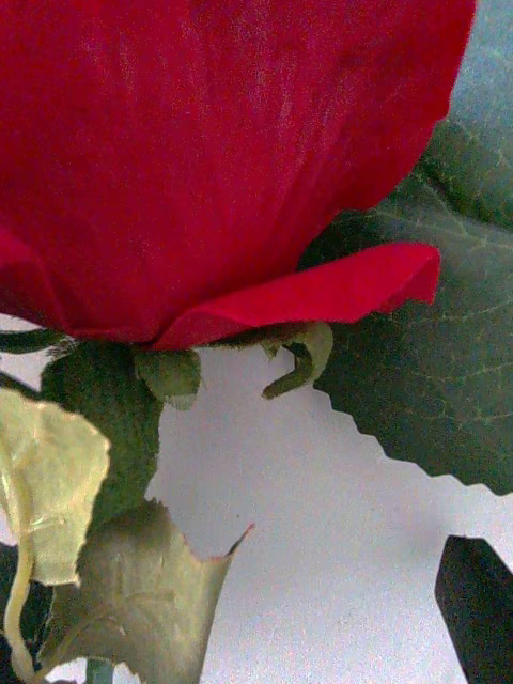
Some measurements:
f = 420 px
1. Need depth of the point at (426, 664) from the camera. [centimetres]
Approximately 11.6 cm
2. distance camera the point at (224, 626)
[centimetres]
Approximately 10.9 cm
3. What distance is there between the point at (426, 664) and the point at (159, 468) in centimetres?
Approximately 9.4 cm
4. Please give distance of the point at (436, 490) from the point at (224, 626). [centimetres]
Approximately 6.6 cm
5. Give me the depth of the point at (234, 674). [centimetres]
Approximately 11.1 cm
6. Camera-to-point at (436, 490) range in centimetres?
Approximately 10.9 cm
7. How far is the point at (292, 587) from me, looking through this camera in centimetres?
Approximately 10.9 cm
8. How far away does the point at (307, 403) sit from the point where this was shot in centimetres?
Approximately 10.3 cm
